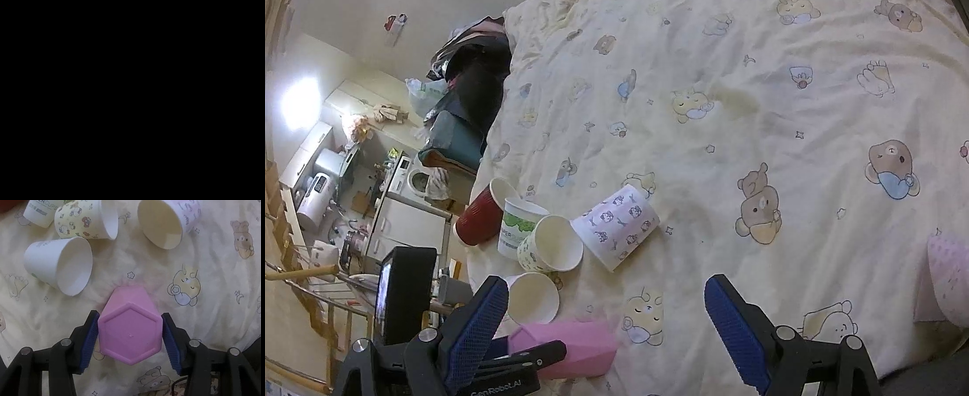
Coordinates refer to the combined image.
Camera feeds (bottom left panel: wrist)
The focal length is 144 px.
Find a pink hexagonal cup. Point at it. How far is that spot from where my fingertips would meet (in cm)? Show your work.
Where the fingertips would meet: pixel (128, 316), depth ~ 13.1 cm
Pink hexagonal cup: pixel (130, 332), depth ~ 9.7 cm
Ahead = object depth - fingertip depth = 9.7 - 13.1 = -3.4 cm
Right of the fingertips ~ 0.1 cm
Down from the fingertips ~ 0.3 cm
Straight-line distance = sqrt(ahead**2 + right**2 + down**2) = sqrt((-3.4)**2 + 0.1**2 + 0.3**2) = 3.4 cm
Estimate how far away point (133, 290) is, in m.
0.149
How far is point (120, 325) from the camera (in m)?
0.097
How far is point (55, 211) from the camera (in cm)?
17.8
